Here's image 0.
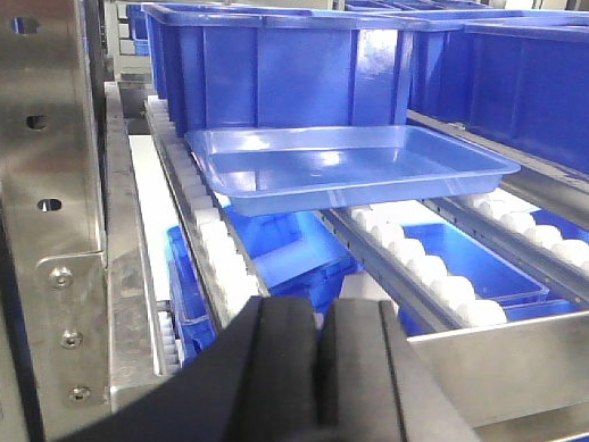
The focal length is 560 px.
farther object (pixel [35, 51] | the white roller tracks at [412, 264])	white roller tracks at [412, 264]
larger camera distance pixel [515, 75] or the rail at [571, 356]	pixel [515, 75]
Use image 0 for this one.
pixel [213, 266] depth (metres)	0.379
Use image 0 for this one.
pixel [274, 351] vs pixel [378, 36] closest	pixel [274, 351]
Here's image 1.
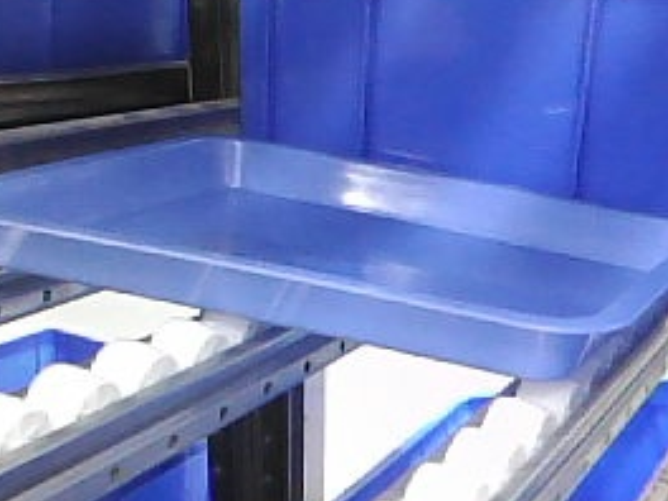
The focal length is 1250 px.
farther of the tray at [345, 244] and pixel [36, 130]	pixel [36, 130]
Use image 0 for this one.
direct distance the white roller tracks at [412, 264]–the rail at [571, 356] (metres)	0.159
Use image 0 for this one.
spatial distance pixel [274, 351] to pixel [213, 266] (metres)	0.288
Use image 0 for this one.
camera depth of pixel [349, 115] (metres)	0.770
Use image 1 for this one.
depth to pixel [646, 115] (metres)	0.682
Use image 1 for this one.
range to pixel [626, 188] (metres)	0.698
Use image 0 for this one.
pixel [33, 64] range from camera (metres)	0.283
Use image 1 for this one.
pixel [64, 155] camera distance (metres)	0.754
